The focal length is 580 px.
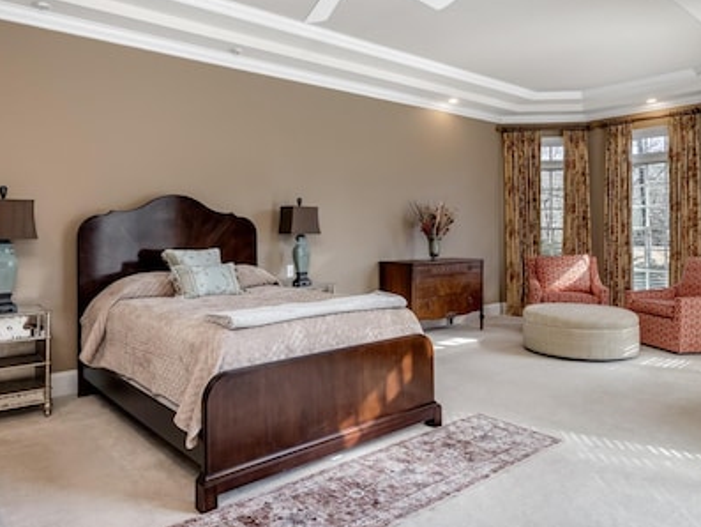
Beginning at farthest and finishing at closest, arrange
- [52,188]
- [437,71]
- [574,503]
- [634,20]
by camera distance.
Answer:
1. [437,71]
2. [634,20]
3. [52,188]
4. [574,503]

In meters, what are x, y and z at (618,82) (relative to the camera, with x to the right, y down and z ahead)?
(3.33, -2.27, 7.20)

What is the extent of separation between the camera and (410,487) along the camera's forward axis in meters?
2.97

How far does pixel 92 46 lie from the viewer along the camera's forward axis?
171 inches

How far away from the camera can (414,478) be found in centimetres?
306

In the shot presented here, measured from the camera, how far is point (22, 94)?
4022 mm

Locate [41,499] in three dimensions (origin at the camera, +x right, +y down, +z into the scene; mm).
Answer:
(-1472, 1111, 2778)

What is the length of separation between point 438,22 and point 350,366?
3220 mm

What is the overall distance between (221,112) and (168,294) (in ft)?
6.02

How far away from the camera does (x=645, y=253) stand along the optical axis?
7724 mm

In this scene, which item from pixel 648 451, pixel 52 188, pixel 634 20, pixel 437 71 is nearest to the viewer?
pixel 648 451

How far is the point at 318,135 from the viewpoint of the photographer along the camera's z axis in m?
6.00

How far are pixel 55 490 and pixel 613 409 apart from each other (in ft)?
11.6

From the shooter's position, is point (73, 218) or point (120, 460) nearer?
point (120, 460)

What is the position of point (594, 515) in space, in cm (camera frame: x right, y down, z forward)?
(107, 110, 273)

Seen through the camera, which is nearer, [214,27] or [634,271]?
[214,27]

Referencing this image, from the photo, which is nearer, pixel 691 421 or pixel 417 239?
pixel 691 421

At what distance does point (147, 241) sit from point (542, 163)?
5924 millimetres

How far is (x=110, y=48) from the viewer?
443 cm

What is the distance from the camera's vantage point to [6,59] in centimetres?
394

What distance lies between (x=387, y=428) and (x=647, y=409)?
6.50 feet

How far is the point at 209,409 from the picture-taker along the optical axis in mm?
2712

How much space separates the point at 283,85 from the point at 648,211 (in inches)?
200
